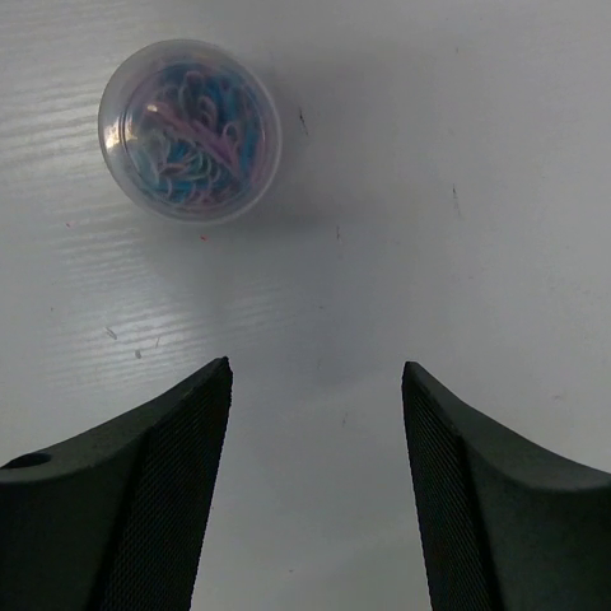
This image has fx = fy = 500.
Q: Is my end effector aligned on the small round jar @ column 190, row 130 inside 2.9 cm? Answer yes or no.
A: no
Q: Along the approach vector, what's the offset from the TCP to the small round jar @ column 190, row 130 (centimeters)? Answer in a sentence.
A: The fingertips would come level with the small round jar @ column 190, row 130 after a forward move of 7.3 cm.
